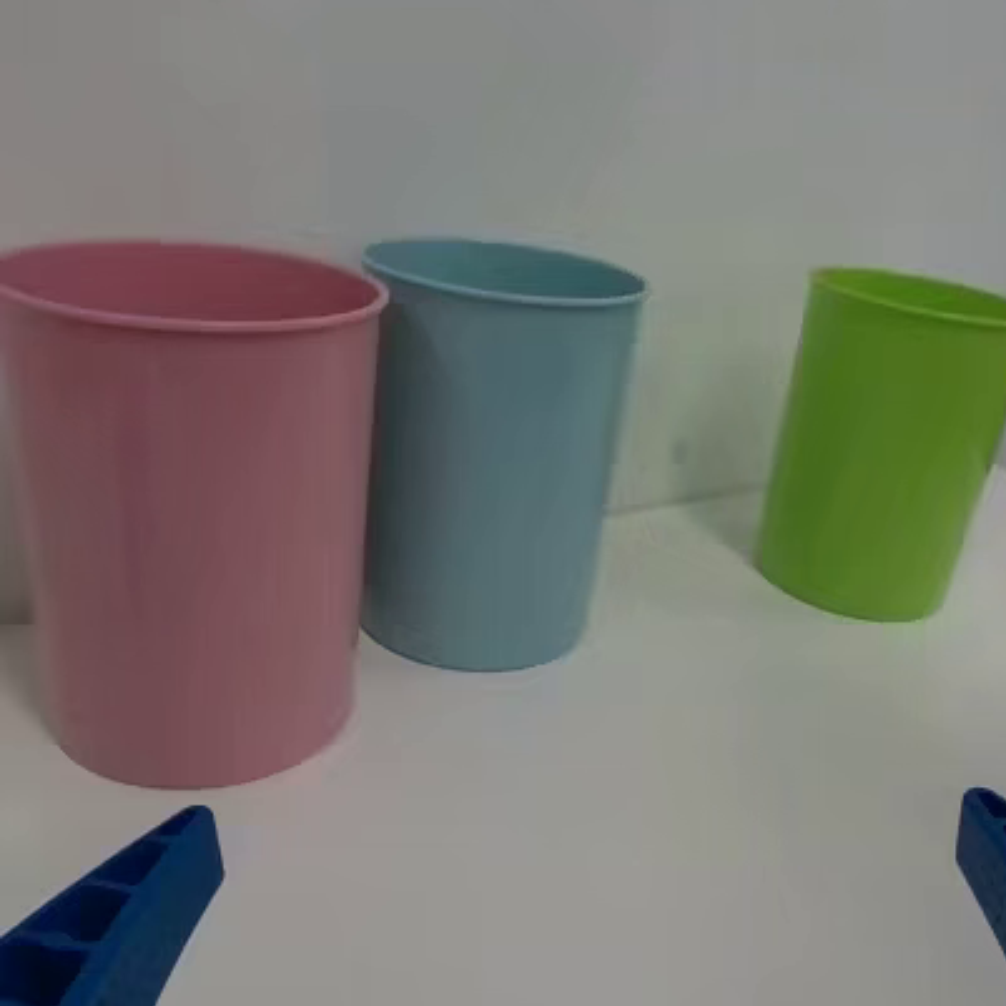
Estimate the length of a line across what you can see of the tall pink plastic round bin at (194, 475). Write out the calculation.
True size ≈ 26.4 cm
Edges: (193, 247), (193, 786)
Size in pixels = 786 − 247 = 539 px
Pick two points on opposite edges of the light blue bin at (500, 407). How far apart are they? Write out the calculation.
True size ≈ 26.4 cm
Edges: (504, 244), (504, 668)
Size in pixels = 668 − 244 = 424 px
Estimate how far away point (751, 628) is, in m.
0.673
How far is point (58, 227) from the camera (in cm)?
48.9
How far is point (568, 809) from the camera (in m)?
0.472
